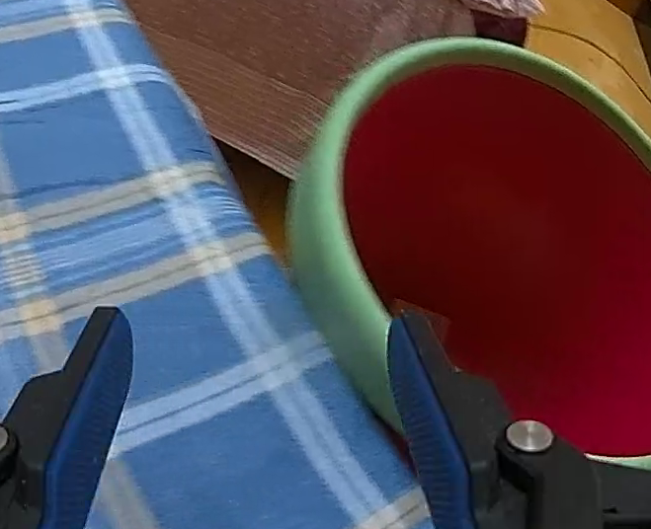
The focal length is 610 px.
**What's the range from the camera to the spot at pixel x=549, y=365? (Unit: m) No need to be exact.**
0.41 m

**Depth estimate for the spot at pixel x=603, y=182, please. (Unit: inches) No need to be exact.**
14 in

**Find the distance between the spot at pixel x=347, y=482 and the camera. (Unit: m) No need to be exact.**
0.19 m

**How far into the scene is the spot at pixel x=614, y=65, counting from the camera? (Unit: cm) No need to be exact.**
172 cm

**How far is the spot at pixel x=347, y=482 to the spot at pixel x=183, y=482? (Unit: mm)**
53 mm

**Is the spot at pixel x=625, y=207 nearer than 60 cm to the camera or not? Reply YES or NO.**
YES

